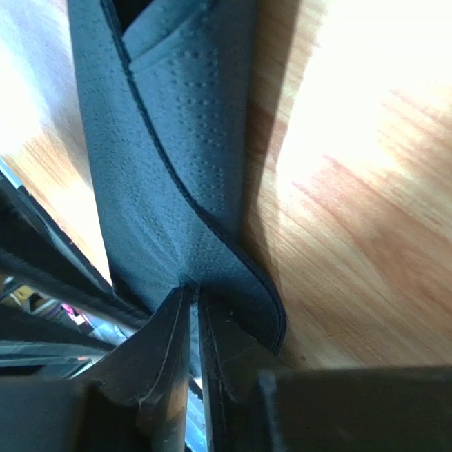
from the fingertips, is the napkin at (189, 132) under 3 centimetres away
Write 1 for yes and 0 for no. 0
